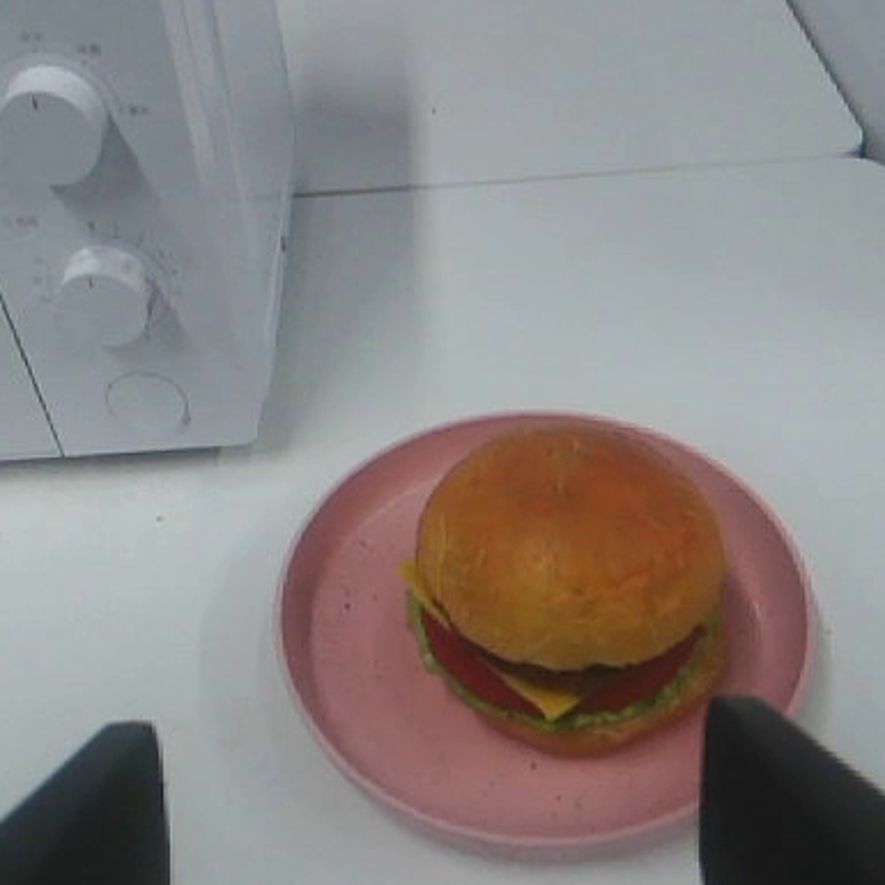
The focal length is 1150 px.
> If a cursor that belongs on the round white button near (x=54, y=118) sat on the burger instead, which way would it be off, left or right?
Right
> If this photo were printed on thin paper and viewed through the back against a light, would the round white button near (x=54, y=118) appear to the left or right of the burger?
Right
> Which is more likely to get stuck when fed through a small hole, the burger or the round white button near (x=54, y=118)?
The burger
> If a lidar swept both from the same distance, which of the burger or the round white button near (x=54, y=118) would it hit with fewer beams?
The round white button
